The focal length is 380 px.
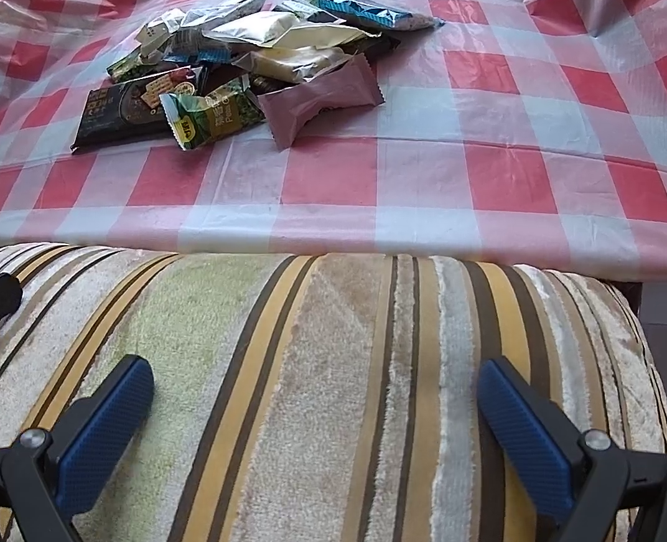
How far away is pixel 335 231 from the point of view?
207mm

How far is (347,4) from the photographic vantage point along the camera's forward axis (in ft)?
0.847

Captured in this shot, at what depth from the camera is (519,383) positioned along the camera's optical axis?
0.306 ft

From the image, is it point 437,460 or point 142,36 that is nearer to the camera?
point 437,460

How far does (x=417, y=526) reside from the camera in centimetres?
8.3

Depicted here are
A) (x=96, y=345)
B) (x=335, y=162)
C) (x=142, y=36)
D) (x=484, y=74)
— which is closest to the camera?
(x=96, y=345)

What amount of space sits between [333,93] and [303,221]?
9.1 centimetres

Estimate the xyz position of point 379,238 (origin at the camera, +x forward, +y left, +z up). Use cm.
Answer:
(20.3, -2.4, 1.8)

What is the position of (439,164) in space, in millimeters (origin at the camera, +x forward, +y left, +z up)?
(226, -67, 65)

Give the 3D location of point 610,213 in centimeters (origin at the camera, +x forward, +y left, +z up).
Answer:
(20.0, -18.1, 3.4)

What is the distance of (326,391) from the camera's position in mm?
111

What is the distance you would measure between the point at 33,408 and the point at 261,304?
0.102m

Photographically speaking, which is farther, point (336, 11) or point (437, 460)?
point (336, 11)

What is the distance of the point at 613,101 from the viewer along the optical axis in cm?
24.2

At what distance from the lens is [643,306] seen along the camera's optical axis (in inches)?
7.78

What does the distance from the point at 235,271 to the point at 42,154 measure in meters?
0.292

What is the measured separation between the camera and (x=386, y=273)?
152 mm

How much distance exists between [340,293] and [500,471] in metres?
0.084

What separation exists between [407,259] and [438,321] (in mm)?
46

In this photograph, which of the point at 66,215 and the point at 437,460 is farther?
the point at 66,215

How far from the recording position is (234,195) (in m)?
0.229

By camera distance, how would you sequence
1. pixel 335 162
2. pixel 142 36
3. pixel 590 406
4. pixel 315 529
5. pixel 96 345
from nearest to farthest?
pixel 315 529 → pixel 590 406 → pixel 96 345 → pixel 335 162 → pixel 142 36

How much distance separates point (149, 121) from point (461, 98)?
23.6cm
